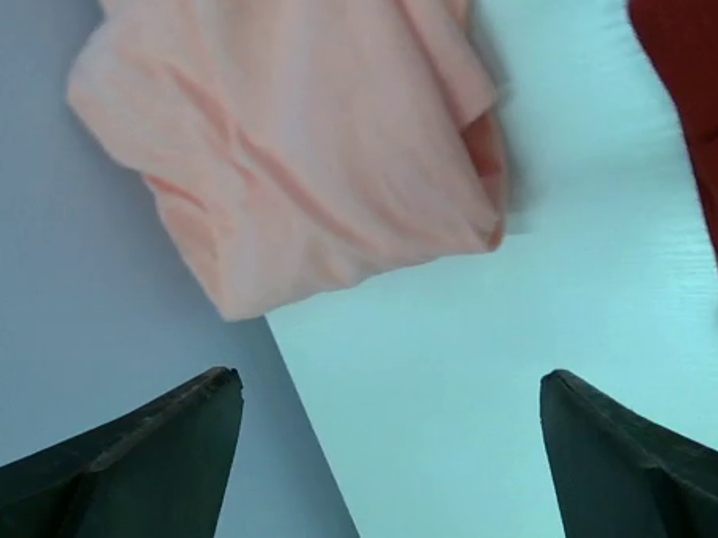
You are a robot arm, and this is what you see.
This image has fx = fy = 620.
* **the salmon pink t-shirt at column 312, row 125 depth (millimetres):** 277
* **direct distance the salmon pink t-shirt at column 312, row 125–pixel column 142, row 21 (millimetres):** 116
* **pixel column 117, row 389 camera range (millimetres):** 406
